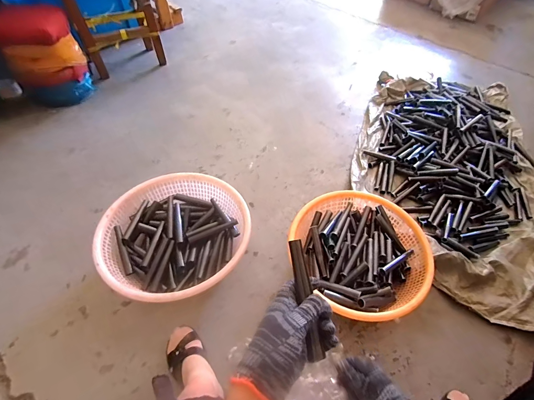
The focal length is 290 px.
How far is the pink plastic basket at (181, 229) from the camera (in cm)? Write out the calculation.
Endpoints: (93, 236), (250, 236)
Real size ≈ 46.8 cm
Size in pixels = 250 - 93 = 157 px
Distance = focal length * real size / size in pixels = 290 * 46.8 / 157 = 86.4 cm
